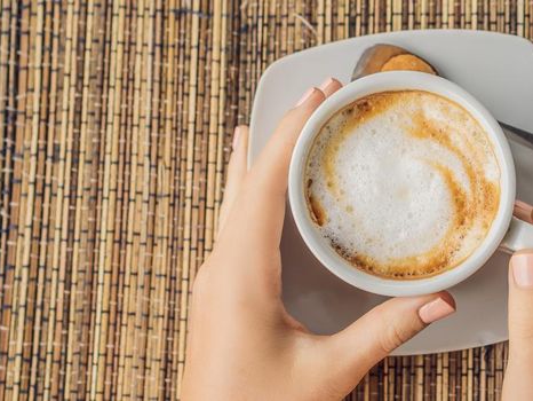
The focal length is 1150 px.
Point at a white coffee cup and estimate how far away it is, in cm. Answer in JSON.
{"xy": [498, 233], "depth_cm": 44.2}
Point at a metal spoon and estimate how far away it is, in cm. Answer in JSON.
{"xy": [530, 140], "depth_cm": 49.1}
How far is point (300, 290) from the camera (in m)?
0.50
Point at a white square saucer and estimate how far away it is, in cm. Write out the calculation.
Location: (502, 95)
Endpoints: (336, 331), (483, 32)
Apparent size = √((483 - 336)² + (331 - 32)²) = 333 px
Real size ≈ 14.6 cm
Depth = focal length × real size / apparent size = 1150 × 14.6 / 333 = 50.4 cm
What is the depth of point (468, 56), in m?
0.51
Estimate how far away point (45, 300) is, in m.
0.55
